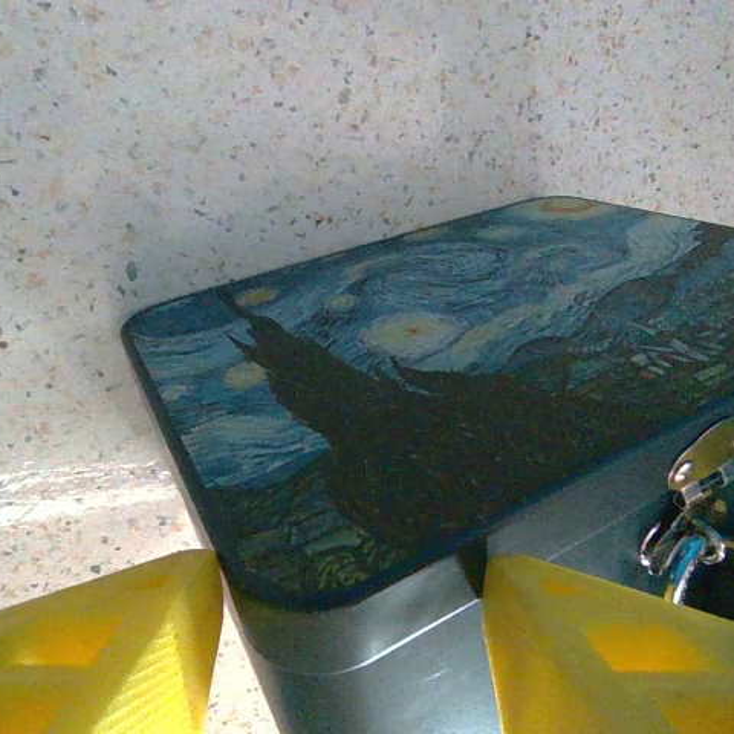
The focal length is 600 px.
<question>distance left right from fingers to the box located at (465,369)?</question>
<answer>2.3cm to the right, approximately.</answer>
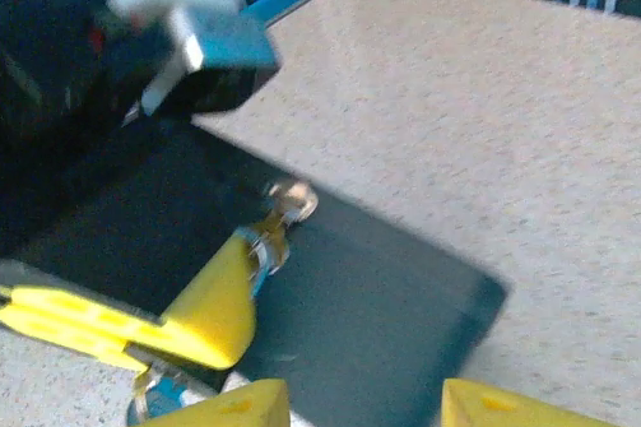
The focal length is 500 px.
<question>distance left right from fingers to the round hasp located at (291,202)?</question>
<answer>2.7cm to the left, approximately.</answer>
